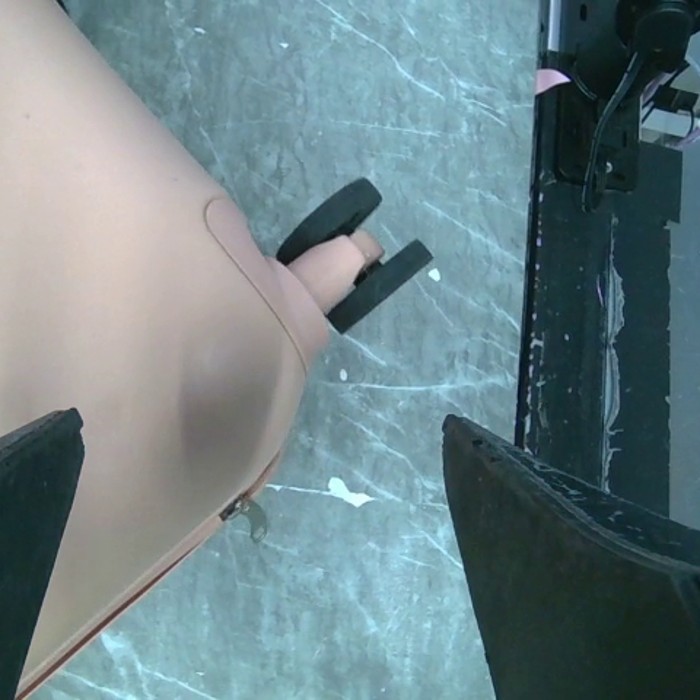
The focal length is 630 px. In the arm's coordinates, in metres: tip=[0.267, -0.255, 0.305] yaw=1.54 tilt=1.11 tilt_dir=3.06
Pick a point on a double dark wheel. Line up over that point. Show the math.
Double dark wheel: pixel (347, 207)
Where the gripper would land: (244, 449)
Gap right in the image ≈ 0.042 m
Gap up in the image ≈ 0.102 m
Image right, in the arm's axes = (cos(yaw), sin(yaw)) = (cos(1.54), sin(1.54)) = (0.031, 1.000)
Image up, in the arm's axes = (-sin(yaw), cos(yaw)) = (-1.000, 0.031)
Move = gap right × image right + gap up × image up = 0.042 × (0.031, 1.000) + 0.102 × (-1.000, 0.031) = (-0.101, 0.045) m
New position = tip + move = (0.267, -0.255) + (-0.101, 0.045) = (0.166, -0.210) m
Distance to move = √((-0.101)² + 0.045²) = 0.111 m
Already lined up (within 0.02 m)? 0.111 ≥ 0.02, so no
